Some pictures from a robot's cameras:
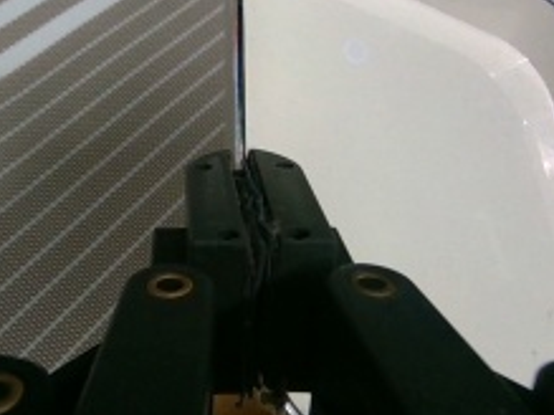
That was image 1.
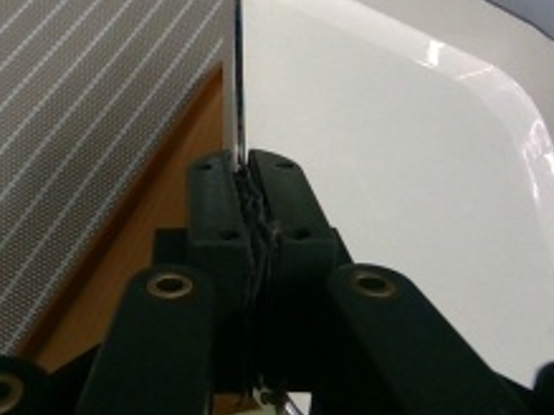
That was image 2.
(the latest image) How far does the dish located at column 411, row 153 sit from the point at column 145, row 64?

approx. 14.3 centimetres

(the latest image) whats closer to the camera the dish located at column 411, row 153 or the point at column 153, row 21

the dish located at column 411, row 153

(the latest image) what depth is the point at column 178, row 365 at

approx. 5.7 centimetres

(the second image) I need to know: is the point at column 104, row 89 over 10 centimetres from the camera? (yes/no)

yes

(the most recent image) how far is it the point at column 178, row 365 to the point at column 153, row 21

approx. 24.5 centimetres

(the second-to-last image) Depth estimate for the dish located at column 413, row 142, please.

approx. 17.9 centimetres

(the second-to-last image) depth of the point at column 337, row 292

approx. 7.2 centimetres

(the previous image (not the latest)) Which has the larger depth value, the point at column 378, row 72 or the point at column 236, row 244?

the point at column 378, row 72

